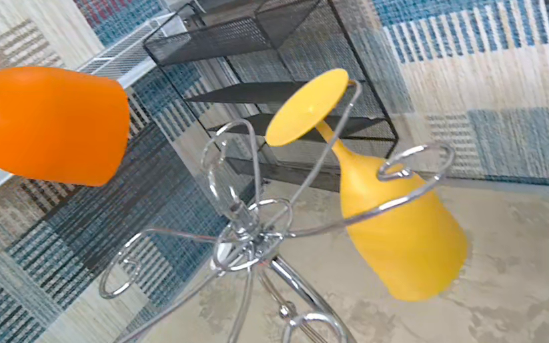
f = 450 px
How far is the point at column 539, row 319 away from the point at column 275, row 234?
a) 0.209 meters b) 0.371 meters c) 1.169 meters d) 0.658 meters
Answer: b
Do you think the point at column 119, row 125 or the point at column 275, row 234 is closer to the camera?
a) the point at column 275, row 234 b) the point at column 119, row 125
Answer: a
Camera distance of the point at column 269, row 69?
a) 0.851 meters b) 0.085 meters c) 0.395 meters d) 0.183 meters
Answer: a
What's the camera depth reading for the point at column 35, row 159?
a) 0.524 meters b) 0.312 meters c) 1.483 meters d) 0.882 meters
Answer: b
